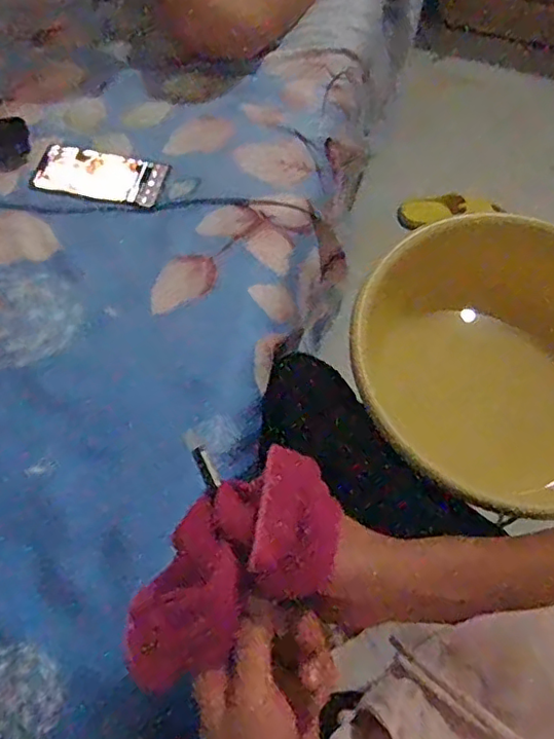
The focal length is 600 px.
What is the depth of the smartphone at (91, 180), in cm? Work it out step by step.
Opposite edges: (35, 168), (162, 191)
Physical span across the view ≈ 16.3 cm
Span in the image = √((162 − 35)² + (191 − 168)²) = 129 px
Depth = focal length × physical span ÷ span in the image = 600 × 16.3 ÷ 129 = 75.8 cm
